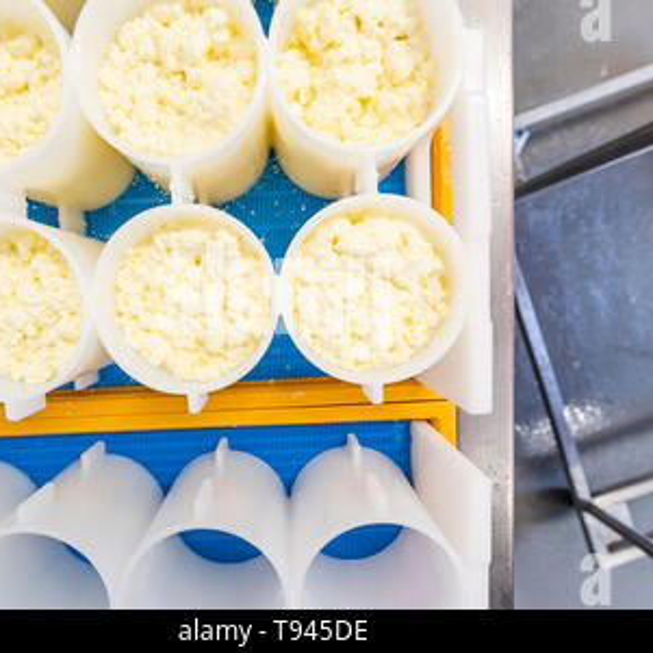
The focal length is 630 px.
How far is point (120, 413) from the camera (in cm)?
53.2
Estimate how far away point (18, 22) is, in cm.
46.0
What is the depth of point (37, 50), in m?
0.459
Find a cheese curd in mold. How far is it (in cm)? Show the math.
Pixel: (194, 300)
Opposite edges: (159, 228), (231, 372)
Size in pixels = sqrt((231 - 159)^2 + (372 - 228)^2) = 161 px
Actual size ≈ 11.0 cm
Distance from the camera = focal length * actual size / size in pixels = 630 * 11.0 / 161 = 43.0 cm
